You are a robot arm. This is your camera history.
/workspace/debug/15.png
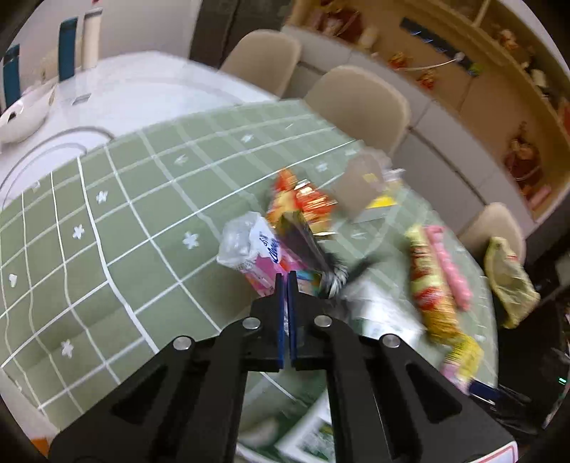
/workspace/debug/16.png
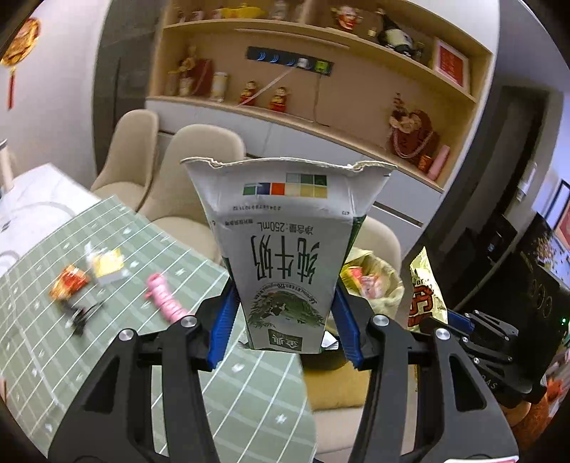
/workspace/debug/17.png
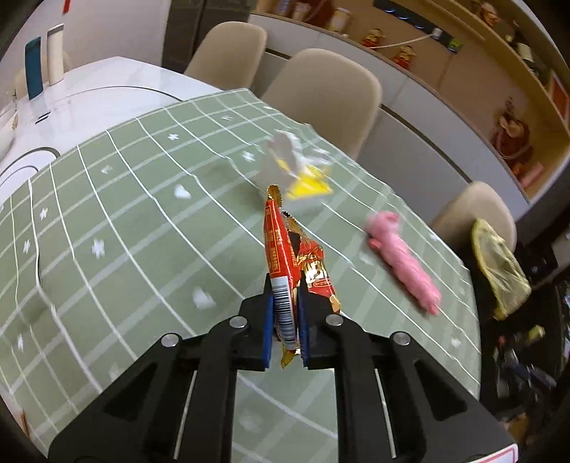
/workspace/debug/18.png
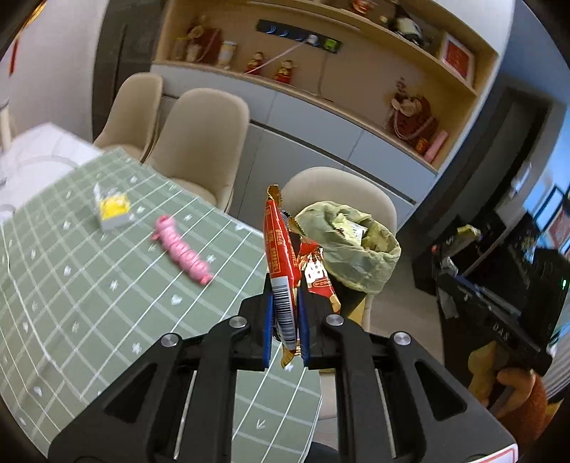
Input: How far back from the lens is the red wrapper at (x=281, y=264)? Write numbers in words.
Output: Ten centimetres.
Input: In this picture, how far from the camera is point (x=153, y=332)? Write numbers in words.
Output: Twenty-four centimetres.
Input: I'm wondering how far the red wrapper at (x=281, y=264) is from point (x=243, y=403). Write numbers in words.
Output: Twenty-five centimetres.
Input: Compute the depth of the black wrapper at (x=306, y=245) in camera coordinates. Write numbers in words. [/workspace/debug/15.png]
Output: Fifteen centimetres.
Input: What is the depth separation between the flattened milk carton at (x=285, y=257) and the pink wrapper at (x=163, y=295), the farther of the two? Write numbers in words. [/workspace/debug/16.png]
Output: Twenty-three centimetres.
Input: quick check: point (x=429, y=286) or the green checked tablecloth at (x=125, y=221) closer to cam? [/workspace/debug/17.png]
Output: The green checked tablecloth at (x=125, y=221).
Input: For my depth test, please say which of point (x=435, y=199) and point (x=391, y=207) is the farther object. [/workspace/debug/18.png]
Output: Point (x=435, y=199).
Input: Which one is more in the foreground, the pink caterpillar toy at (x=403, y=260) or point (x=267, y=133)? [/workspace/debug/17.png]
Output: The pink caterpillar toy at (x=403, y=260).
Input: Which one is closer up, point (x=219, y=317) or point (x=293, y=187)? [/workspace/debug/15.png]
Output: Point (x=219, y=317).
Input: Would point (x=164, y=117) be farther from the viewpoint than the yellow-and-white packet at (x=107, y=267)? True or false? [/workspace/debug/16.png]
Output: True.
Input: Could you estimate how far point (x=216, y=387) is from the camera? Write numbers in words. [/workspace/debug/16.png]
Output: Twenty-five centimetres.
